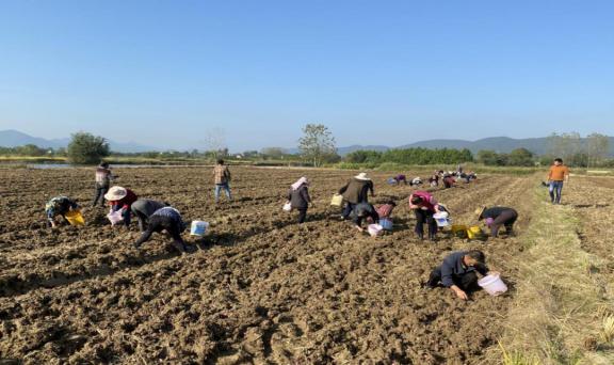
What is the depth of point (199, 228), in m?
8.094
